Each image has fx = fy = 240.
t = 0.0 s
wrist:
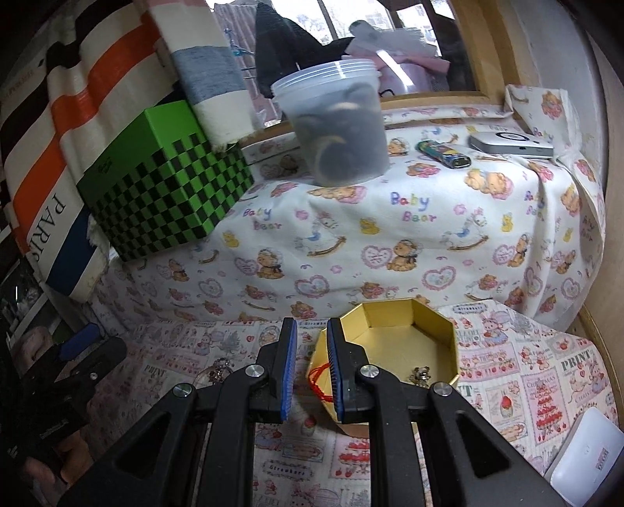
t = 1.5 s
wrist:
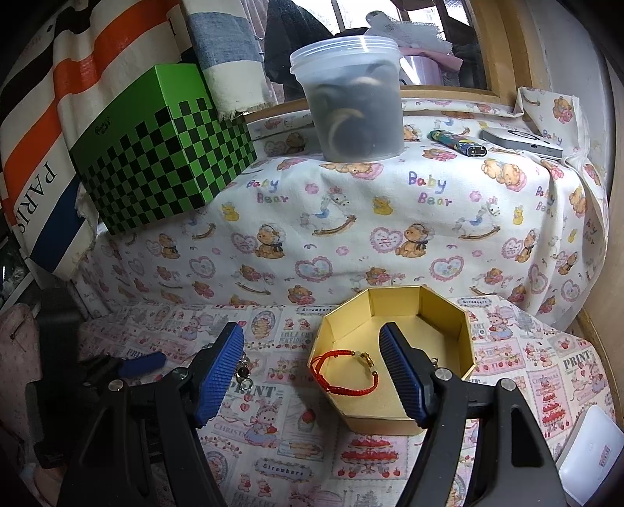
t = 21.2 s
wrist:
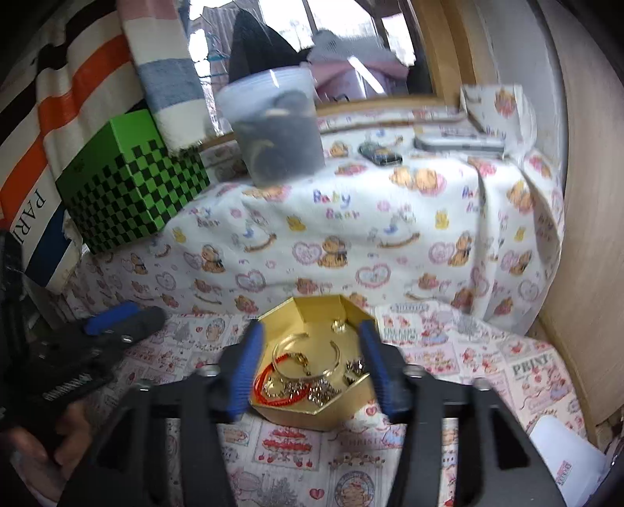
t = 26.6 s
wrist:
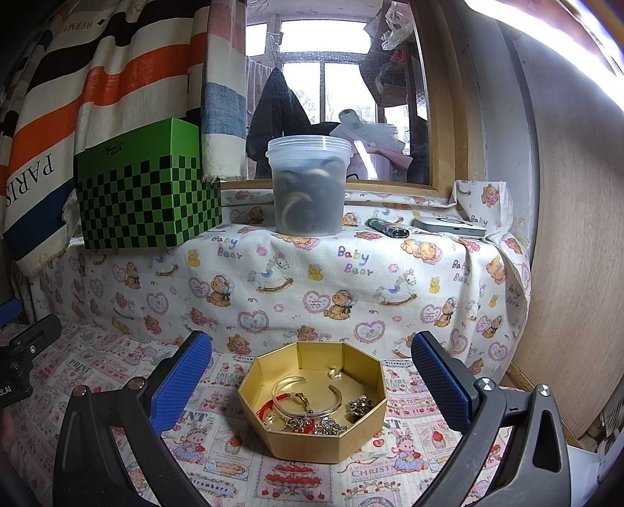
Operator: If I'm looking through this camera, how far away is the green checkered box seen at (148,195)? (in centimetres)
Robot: 19.4 centimeters
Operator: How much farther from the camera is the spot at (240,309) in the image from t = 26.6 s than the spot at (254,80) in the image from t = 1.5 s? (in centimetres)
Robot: 7.4 centimeters
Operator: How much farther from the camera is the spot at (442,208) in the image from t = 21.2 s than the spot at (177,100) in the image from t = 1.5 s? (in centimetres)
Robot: 4.8 centimeters
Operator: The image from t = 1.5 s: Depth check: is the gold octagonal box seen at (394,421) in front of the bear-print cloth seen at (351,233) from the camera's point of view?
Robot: Yep
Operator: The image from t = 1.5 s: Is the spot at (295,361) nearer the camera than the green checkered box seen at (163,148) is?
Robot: Nope
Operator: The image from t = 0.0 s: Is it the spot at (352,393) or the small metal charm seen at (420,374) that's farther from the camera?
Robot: The small metal charm seen at (420,374)
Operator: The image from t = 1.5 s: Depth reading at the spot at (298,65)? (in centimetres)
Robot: 14.0 centimeters
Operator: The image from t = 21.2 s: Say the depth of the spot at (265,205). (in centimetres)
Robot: 20.3 centimeters
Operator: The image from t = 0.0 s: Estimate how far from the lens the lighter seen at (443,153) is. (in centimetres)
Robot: 17.6 centimeters
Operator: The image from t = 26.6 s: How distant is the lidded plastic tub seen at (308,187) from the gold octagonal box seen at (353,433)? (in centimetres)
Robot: 21.8 centimeters
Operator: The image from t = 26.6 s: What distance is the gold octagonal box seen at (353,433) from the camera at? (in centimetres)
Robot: 13.0 centimeters
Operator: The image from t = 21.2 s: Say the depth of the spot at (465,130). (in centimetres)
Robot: 22.0 centimeters
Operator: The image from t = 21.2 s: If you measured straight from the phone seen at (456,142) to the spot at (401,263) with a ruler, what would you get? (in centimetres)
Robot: 13.6 centimeters
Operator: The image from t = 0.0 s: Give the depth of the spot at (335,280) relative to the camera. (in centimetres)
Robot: 23.6 centimeters
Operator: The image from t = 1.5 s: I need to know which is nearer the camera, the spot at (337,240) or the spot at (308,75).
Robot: The spot at (308,75)
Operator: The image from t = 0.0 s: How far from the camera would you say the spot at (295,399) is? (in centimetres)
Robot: 19.8 centimeters
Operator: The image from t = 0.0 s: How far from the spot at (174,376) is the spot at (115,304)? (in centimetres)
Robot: 26.3 centimeters
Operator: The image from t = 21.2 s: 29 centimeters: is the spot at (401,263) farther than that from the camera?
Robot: Nope
